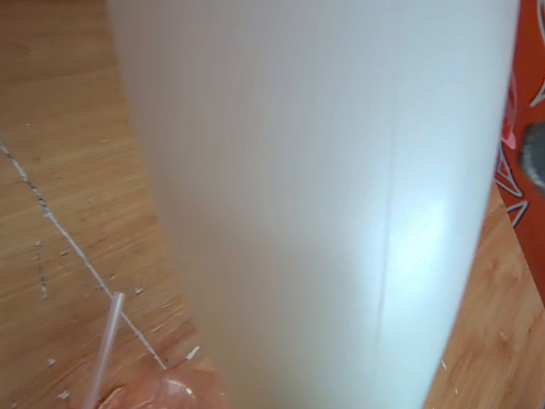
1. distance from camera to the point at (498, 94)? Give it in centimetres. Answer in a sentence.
Relative to the camera, the point at (498, 94) sits at a depth of 5.5 cm.
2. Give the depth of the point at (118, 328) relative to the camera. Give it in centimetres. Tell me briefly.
The point at (118, 328) sits 25.4 cm from the camera.
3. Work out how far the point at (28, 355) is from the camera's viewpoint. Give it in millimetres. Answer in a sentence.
The distance from the camera to the point at (28, 355) is 229 mm.
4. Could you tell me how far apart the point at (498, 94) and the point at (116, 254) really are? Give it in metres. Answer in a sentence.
The actual distance between the point at (498, 94) and the point at (116, 254) is close to 0.248 m.
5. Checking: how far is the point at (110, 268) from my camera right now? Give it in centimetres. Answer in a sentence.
From where the picture was taken, the point at (110, 268) is about 25.9 cm away.
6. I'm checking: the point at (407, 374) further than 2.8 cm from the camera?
Yes
